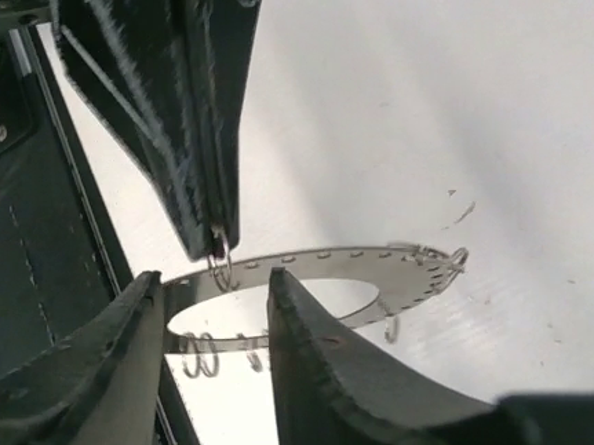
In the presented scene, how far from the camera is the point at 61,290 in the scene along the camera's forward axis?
1.557ft

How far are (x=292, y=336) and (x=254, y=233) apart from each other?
33.3cm

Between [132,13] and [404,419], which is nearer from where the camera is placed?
[404,419]

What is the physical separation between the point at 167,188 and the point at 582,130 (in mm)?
306

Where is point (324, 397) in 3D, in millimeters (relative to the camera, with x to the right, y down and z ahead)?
(3, 22, 76)

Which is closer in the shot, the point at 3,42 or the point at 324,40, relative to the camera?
the point at 324,40

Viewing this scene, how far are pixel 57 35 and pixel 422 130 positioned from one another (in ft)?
0.947

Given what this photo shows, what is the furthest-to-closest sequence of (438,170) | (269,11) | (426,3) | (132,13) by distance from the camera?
(269,11), (426,3), (438,170), (132,13)

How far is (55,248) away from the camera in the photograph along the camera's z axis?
485 mm

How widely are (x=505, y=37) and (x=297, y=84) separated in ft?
0.472

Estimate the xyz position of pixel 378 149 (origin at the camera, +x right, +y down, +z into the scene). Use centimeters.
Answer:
(5.4, -5.1, 42.0)

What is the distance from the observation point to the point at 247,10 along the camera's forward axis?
0.478 ft

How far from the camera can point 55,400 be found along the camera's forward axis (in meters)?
0.069

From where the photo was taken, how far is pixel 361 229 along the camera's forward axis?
1.351 ft

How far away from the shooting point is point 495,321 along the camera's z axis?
14.81 inches

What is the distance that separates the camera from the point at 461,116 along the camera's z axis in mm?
408

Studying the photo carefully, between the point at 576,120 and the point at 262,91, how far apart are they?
21.3 cm

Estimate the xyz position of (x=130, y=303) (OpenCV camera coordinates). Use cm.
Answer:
(-3.3, 1.6, 11.3)

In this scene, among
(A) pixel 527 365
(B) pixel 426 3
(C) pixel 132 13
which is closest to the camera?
(C) pixel 132 13

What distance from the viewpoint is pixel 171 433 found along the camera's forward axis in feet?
1.391

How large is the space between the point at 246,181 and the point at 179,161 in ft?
0.944

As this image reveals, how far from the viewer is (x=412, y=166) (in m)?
0.411

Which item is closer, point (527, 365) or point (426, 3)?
point (527, 365)
